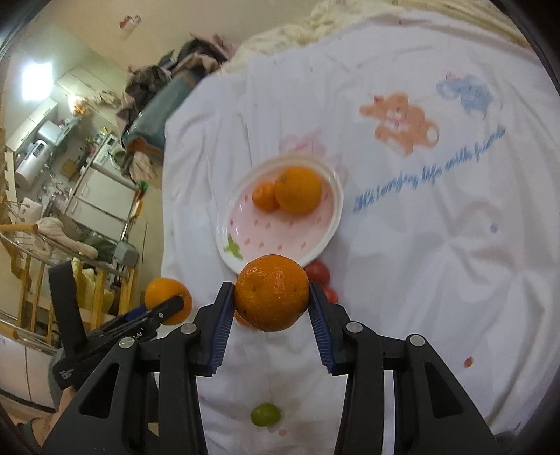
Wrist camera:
1. In the camera view, which way is the green fruit located at x=265, y=414 from the white printed cloth located at x=434, y=119: left or right?
Left.
2. Reply with right or left: which side of the pink strawberry-print plate located at x=247, y=232 is the white printed cloth located at x=434, y=119 on in the image?
Right.
3. Compared with the bigger orange located at x=273, y=285, which side is the white printed cloth located at x=434, y=119 on in the image, left or right?
Right.
4. Which way, up or down in the image, would the pink strawberry-print plate located at x=247, y=232 have to slide to end up at the white printed cloth located at x=434, y=119?
Up.
5. Is the width of the bigger orange located at x=273, y=285 over 2 cm? Yes or no?
Yes.
